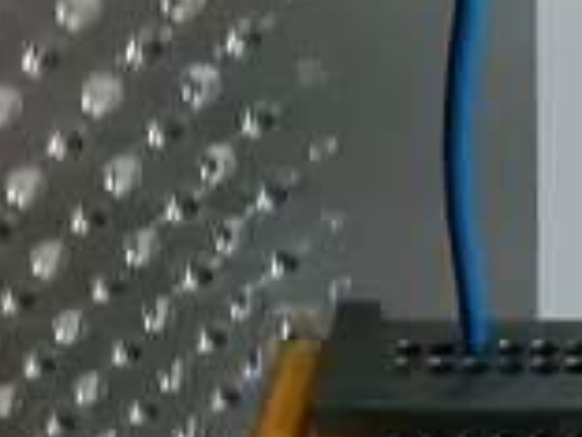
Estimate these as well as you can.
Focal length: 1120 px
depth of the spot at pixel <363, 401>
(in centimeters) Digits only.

11.4

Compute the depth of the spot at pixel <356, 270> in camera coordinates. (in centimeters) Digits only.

27.3

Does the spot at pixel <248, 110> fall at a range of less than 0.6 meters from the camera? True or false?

True.

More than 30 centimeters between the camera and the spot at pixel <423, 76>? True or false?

False.

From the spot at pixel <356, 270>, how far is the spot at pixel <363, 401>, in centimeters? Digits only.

16.0

